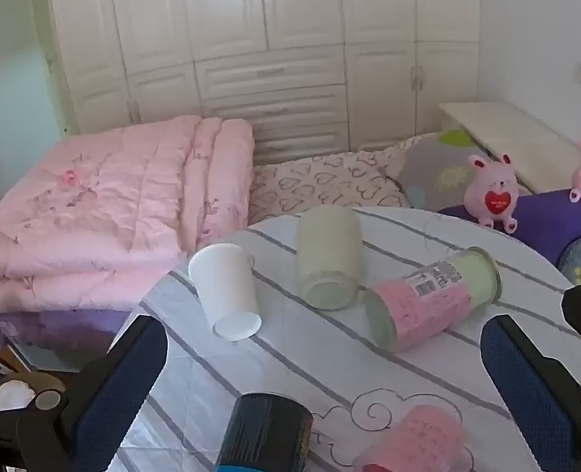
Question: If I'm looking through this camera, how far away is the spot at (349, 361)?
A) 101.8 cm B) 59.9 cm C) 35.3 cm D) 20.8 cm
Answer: C

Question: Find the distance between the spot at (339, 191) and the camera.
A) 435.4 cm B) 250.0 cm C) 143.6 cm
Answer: C

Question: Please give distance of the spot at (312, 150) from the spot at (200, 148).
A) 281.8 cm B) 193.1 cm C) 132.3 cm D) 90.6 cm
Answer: D

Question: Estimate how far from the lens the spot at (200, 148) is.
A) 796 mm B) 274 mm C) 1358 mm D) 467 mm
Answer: C

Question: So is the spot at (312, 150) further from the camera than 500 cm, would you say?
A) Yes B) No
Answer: B

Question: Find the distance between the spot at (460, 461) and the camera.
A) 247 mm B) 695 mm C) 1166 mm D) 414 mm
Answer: A

